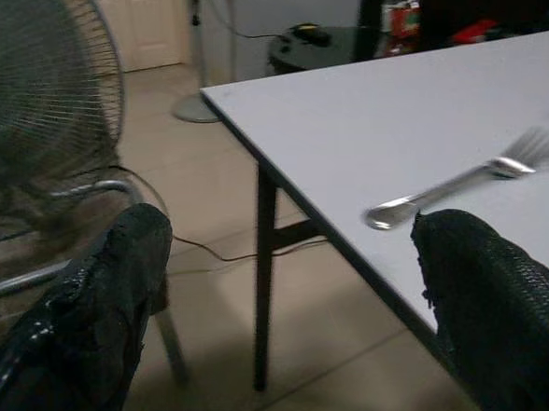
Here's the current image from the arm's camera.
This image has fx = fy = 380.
I need to know if the spot at 47,61 is closer than 30 inches to the camera. Yes or no?
=> Yes
Give me the depth of the spot at 396,220.
=> 9.8 inches
When you look at this photo, can you tell me which of the two, the spot at 296,132 or the spot at 49,175, is positioned farther away from the camera that took it?
=> The spot at 49,175
From this vantage point, how far off is the spot at 360,350?
=> 34.2 inches
